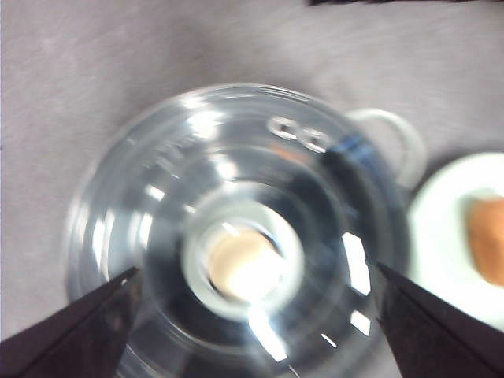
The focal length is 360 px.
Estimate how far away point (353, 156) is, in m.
0.269
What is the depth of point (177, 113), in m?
0.253
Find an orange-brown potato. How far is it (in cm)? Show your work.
Location: (488, 237)
Endpoints: (484, 198), (484, 279)
Size in pixels = 279 - 198 = 81 px
Actual size ≈ 8.4 cm
Depth = focal length · actual size / size in pixels = 360 · 8.4 / 81 = 37.3 cm
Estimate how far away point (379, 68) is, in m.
0.417
